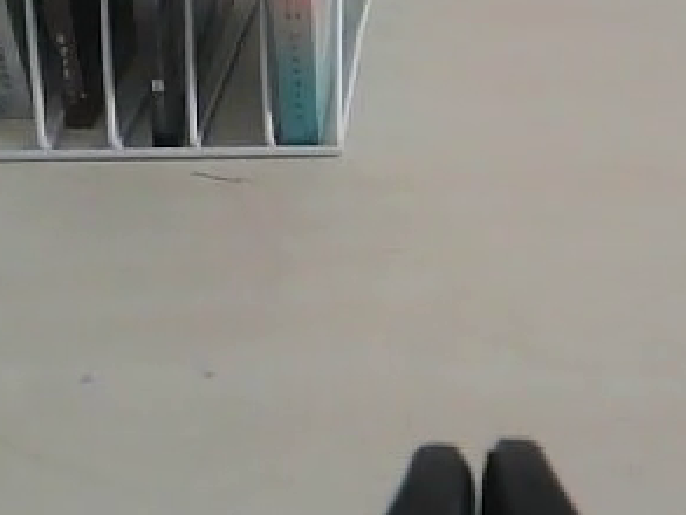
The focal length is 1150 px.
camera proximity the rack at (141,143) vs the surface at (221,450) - The surface at (221,450).
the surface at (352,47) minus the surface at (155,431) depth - 19.5 cm.
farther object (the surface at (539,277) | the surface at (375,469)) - The surface at (539,277).
